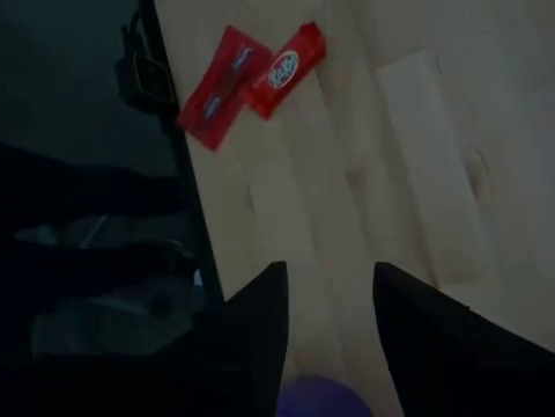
How far does the spot at pixel (318, 136) lie from the point of view of this shot?
Answer:
33.5 cm, roughly.
The spot at pixel (213, 82) is how far from the spot at pixel (238, 114)?
Answer:
It's about 4.2 cm.
Determine whether the spot at pixel (468, 301) is located at a distance greater than 50 cm from the camera. True or false?
Answer:
false
Can you tell how far the spot at pixel (374, 64) is from the camera?
Answer:
It's 31.7 cm away.
depth of the spot at pixel (355, 137)
Answer:
Maybe 32.2 cm.
Measured from the camera, is the spot at pixel (213, 82) farther than the spot at pixel (384, 74)? True or false?
Answer:
true
For this image, determine the depth of the spot at pixel (238, 114).
Answer:
Roughly 36.9 cm from the viewpoint.
Tell me the distance between the spot at pixel (355, 137) and the spot at pixel (468, 301).
Answer:
16.1 cm
